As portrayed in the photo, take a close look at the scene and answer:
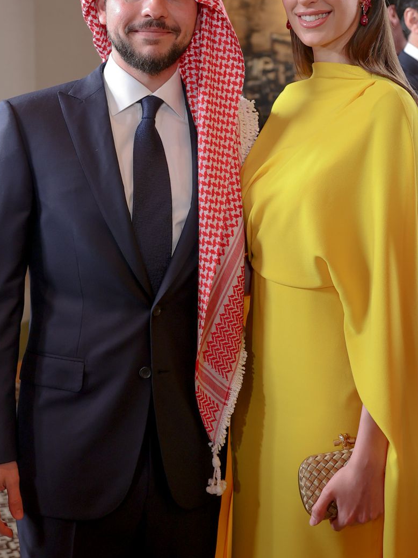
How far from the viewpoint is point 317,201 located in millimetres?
1588

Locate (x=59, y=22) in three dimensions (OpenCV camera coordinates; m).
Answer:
(-1.07, -1.84, 5.84)

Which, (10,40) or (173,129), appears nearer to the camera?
(173,129)

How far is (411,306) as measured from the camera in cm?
161

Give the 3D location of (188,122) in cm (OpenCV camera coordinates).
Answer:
(-4, -32, 169)

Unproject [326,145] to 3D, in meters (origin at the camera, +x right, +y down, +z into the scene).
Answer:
(0.24, -0.27, 1.64)

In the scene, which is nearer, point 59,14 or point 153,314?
point 153,314

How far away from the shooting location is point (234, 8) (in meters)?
5.19

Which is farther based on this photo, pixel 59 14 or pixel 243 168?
pixel 59 14

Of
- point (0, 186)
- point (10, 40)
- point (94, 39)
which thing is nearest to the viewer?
point (0, 186)

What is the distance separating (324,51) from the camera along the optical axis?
1.77 m

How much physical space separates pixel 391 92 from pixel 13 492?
1.07 m

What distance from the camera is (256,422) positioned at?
1.77 metres

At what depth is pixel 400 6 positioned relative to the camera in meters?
2.74

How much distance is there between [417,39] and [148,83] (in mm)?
1349

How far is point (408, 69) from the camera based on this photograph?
254 centimetres

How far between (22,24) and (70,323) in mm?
4805

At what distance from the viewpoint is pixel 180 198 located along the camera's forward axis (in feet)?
5.35

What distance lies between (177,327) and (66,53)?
4684 millimetres

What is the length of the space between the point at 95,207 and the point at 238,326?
1.27ft

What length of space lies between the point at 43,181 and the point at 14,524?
7.35 ft

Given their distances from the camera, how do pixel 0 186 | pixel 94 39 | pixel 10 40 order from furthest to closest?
pixel 10 40 > pixel 94 39 > pixel 0 186

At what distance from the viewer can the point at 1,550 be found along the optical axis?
3.14 meters
